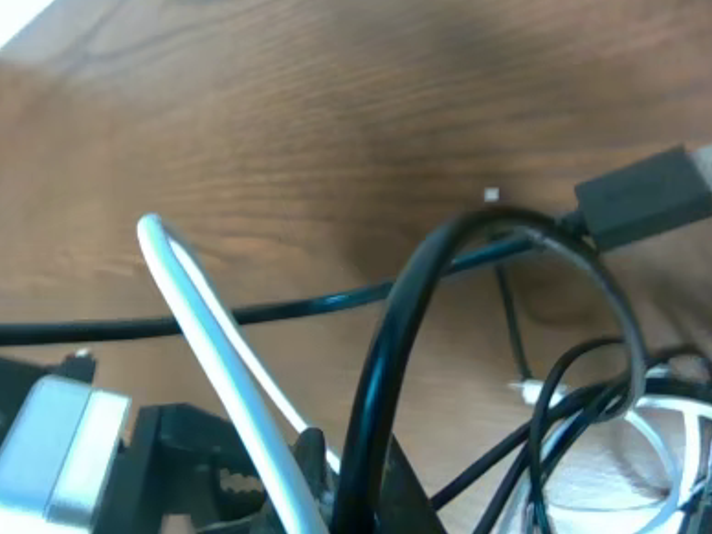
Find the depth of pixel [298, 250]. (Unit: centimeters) 41.1 cm
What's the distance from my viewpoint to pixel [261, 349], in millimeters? 430 mm
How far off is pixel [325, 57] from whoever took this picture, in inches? 16.0 in
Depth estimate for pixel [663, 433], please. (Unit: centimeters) 26.1 cm
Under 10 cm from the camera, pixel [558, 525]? No
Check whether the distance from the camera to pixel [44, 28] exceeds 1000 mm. No
